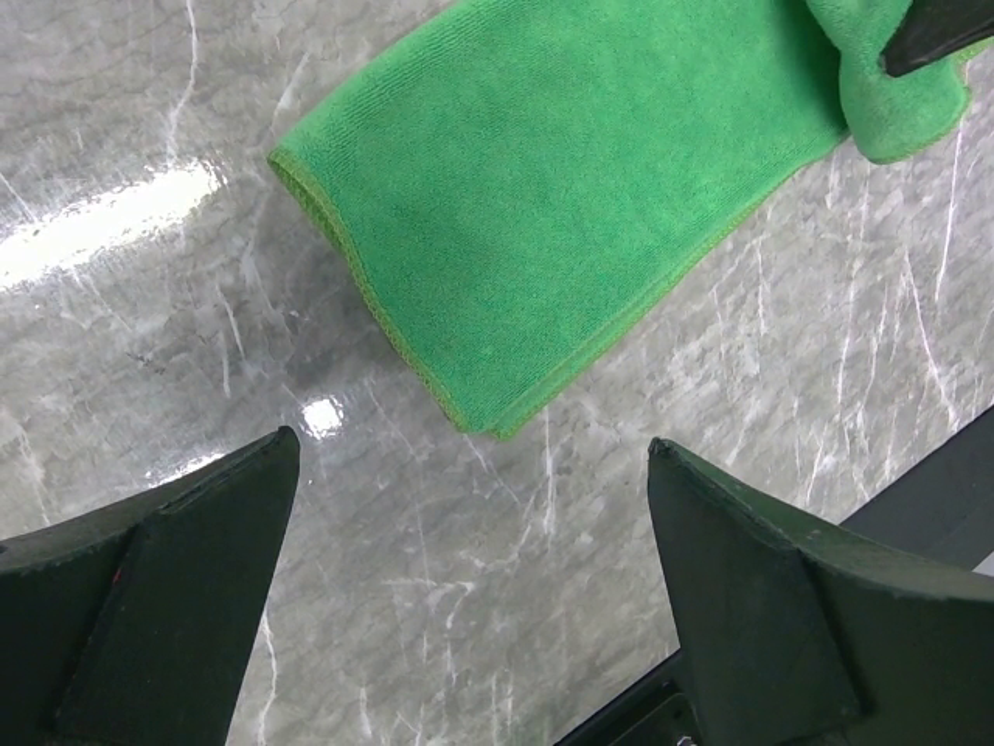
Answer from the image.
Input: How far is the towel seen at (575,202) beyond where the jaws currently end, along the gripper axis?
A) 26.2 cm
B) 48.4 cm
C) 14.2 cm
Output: C) 14.2 cm
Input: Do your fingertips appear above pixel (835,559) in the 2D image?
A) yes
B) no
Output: A) yes
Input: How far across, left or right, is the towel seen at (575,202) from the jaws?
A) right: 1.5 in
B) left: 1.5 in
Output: A) right: 1.5 in
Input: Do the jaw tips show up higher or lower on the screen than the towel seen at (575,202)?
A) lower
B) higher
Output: A) lower
